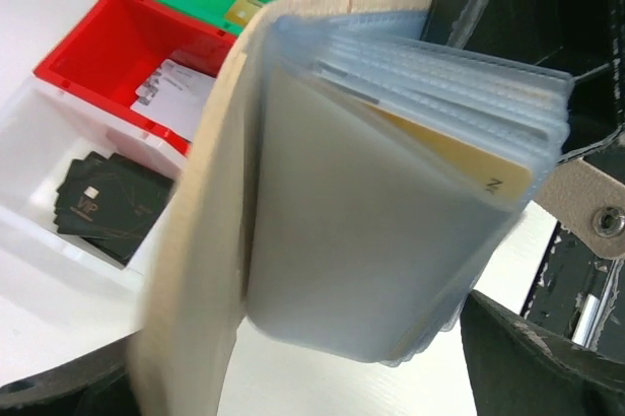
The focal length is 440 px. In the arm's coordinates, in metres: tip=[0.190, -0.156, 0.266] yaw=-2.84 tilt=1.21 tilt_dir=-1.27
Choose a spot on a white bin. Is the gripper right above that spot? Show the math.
White bin: at (47, 127)
Spot straight below the gripper: (340, 299)
Error right in the image ≈ -0.281 m
Error up in the image ≈ 0.209 m
Image right, in the arm's axes = (cos(yaw), sin(yaw)) = (cos(-2.84), sin(-2.84)) = (-0.955, -0.297)
Image up, in the arm's axes = (-sin(yaw), cos(yaw)) = (0.297, -0.955)
Move = error right × image right + error up × image up = -0.281 × (-0.955, -0.297) + 0.209 × (0.297, -0.955) = (0.330, -0.116) m
New position = tip + move = (0.190, -0.156) + (0.330, -0.116) = (0.520, -0.272) m
Distance to move = √(0.330² + (-0.116)²) = 0.350 m
Lined up (within 0.02 m)? 0.350 ≥ 0.02, so no
